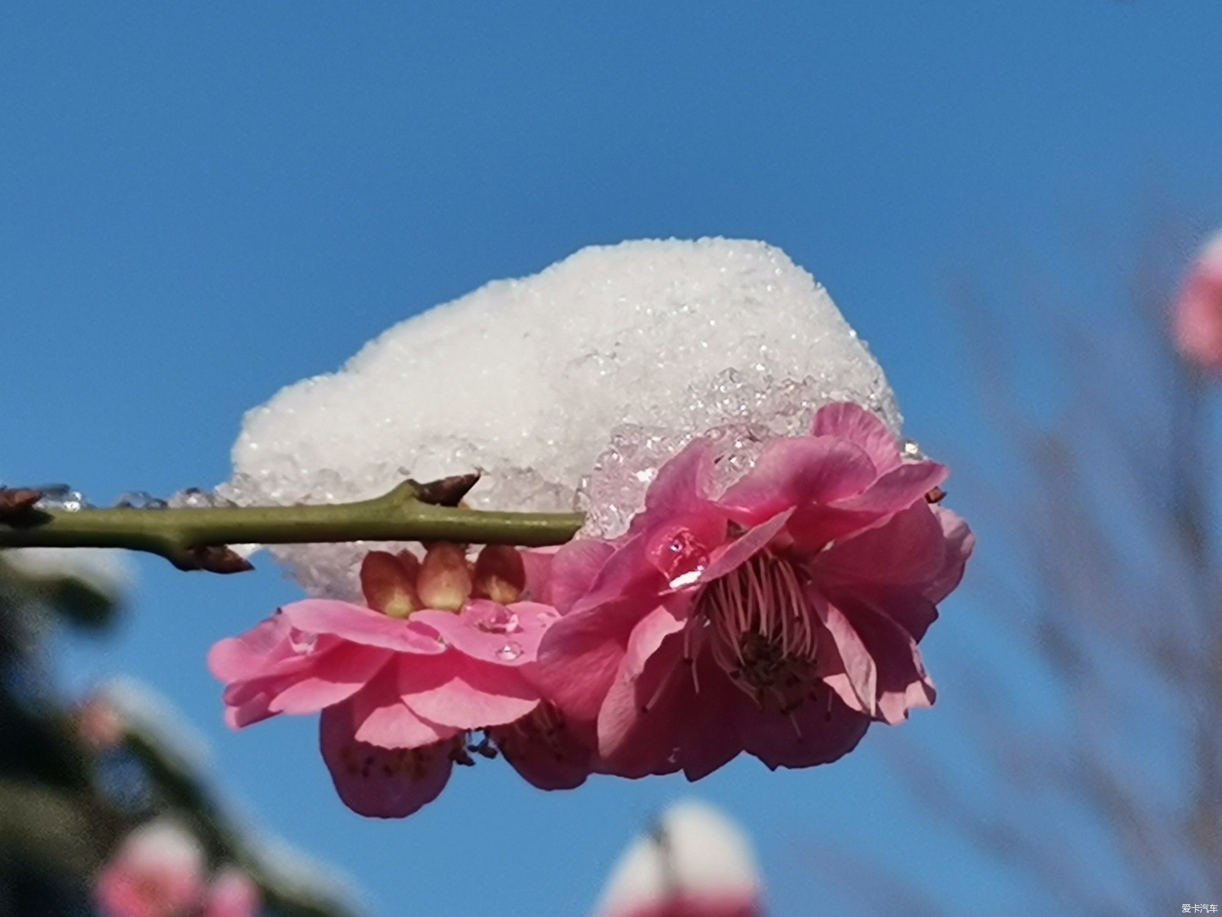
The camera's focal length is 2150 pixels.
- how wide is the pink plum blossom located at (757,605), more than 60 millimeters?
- No
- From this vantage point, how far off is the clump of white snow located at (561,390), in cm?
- 14.4 centimeters
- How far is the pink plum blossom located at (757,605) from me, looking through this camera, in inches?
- 5.1 inches
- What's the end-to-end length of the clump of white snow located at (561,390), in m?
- 0.043 meters
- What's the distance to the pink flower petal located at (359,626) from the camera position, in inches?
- 5.2 inches
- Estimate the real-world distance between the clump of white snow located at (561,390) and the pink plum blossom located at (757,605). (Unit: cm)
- 2.2 centimeters
